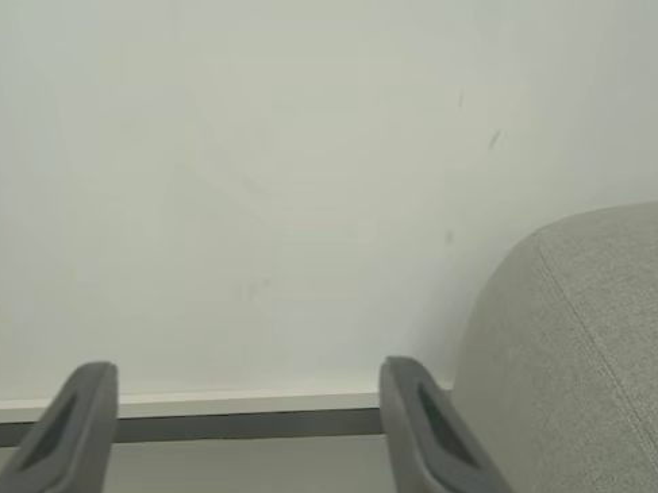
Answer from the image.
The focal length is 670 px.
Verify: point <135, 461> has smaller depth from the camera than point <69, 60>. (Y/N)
N
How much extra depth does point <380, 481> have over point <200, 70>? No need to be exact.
Approx. 12 centimeters
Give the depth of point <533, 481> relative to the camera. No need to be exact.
Approx. 38 centimeters
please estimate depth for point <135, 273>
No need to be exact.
Approx. 65 centimeters
